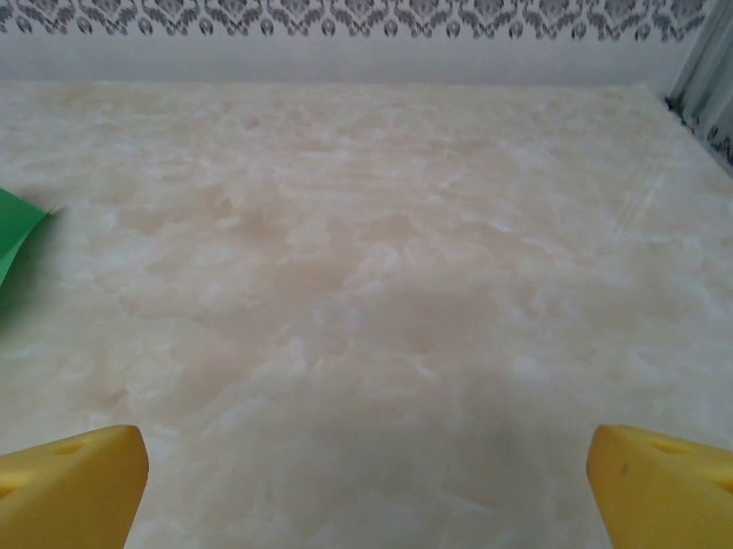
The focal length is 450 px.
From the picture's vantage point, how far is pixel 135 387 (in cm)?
21.1

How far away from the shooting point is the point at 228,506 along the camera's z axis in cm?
17.5

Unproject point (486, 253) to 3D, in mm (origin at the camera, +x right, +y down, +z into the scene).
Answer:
(73, -16, 274)

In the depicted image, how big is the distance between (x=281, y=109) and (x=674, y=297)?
335 millimetres

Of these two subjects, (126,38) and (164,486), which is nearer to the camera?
(164,486)

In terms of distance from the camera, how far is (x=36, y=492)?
6.5cm

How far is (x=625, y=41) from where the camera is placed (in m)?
0.429

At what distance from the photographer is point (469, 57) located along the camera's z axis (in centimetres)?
44.5

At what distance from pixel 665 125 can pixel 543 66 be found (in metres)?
0.130

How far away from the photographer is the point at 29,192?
0.317m

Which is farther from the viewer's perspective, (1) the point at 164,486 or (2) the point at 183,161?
(2) the point at 183,161

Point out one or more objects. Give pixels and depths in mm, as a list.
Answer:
- plane (17,235): 274 mm

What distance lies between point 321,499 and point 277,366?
6.6cm

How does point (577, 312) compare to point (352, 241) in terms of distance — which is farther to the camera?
point (352, 241)

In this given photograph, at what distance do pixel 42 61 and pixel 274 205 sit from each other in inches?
13.85

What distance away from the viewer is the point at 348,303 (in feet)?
0.808

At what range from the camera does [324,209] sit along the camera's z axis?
0.994 ft

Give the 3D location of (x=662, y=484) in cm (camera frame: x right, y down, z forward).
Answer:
(4.8, 3.4, 7.3)
